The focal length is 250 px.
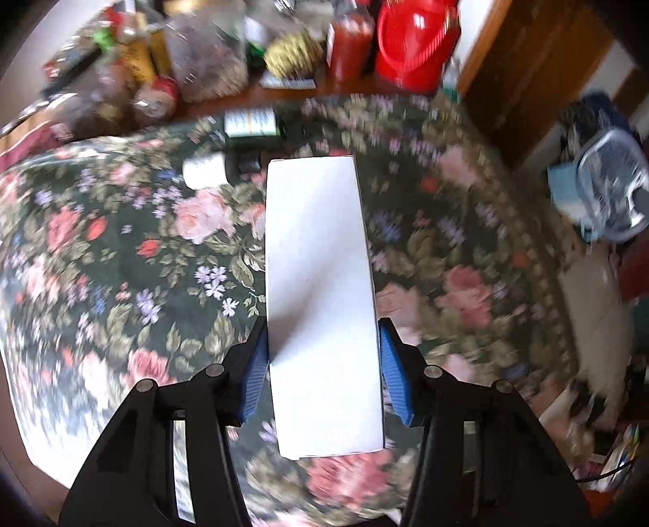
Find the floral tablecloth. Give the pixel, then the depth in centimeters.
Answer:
(122, 264), 16.4 centimeters

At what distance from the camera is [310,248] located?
117mm

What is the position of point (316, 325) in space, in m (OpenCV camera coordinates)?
(-0.004, 0.028, 0.107)

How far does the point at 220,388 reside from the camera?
0.069 metres

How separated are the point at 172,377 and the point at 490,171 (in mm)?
378

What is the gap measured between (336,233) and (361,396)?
0.251 feet

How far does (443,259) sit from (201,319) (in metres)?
0.193

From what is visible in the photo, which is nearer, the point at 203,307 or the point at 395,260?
the point at 203,307

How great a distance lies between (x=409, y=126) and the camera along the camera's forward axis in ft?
0.823

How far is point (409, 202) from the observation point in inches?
8.19

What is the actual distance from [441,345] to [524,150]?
162.4 cm

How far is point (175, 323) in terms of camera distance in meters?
0.154

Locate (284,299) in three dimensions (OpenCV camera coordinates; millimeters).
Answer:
(-18, 17, 110)

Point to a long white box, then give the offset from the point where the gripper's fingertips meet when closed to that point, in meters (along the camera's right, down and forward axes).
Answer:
(321, 292), offset (-0.001, -0.021, -0.020)

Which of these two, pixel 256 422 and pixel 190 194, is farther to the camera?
pixel 190 194

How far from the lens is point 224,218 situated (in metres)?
0.186

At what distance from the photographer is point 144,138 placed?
0.168 meters

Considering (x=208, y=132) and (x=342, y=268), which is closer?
(x=342, y=268)

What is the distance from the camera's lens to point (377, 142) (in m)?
0.232
